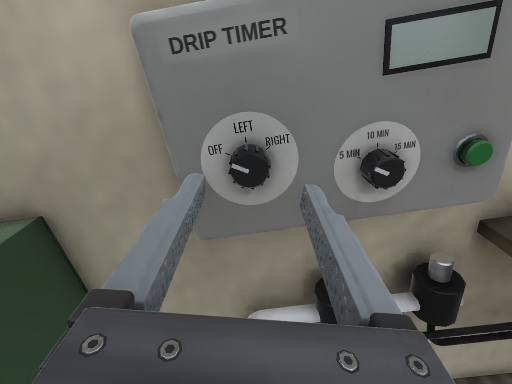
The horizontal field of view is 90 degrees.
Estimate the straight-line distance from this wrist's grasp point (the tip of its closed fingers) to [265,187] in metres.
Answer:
0.07

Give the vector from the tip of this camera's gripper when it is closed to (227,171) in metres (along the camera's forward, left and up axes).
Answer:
(0.056, 0.024, 0.017)

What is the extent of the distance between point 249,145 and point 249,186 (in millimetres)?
34

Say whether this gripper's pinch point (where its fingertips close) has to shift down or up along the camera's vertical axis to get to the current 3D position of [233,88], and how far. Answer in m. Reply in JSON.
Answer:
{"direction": "up", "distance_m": 0.079}

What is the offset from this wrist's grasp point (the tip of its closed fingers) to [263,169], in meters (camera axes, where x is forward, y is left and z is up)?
(0.032, -0.007, 0.017)

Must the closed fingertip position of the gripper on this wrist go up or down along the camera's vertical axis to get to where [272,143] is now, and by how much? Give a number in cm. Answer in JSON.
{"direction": "up", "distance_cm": 4.0}

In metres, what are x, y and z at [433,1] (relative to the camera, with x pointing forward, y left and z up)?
(0.173, -0.121, 0.130)

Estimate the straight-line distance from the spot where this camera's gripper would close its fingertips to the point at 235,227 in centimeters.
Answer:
9.2

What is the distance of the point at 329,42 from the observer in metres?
0.18

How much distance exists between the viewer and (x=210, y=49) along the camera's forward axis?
0.602ft

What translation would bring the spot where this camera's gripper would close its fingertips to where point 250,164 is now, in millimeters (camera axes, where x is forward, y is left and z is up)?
(30, 3, 21)

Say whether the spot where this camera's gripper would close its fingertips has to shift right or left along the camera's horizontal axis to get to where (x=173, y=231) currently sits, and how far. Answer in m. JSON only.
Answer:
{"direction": "left", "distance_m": 0.033}

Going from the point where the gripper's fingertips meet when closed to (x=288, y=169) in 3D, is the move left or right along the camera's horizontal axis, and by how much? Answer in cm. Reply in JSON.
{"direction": "right", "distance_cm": 3.0}

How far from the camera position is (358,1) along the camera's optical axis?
173 millimetres

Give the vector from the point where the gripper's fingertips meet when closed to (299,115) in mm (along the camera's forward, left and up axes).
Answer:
(37, -37, 61)

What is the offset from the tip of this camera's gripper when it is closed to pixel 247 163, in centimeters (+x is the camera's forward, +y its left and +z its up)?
(3.0, 0.5, 2.1)

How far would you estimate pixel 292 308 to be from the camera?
0.35 meters

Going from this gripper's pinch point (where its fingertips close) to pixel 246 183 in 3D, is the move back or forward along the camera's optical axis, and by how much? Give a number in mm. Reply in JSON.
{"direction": "forward", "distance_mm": 37}

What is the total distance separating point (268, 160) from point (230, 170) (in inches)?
1.32

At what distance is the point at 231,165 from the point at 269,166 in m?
0.03
